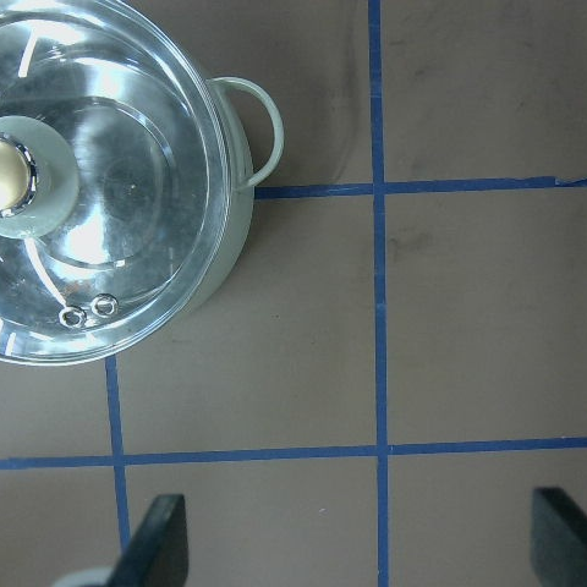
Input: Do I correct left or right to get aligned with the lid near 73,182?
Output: To bring the tool in line with the lid near 73,182, nudge it left.
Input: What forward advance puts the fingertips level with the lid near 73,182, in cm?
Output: Measured along the approach axis, the fingertips are short of the lid near 73,182 by 18.0 cm.
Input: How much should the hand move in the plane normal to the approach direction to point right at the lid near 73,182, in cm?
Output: In the gripper frame, pointing the fingers straight at the lid near 73,182 calls for a shift of 15.2 cm left and 10.7 cm up.
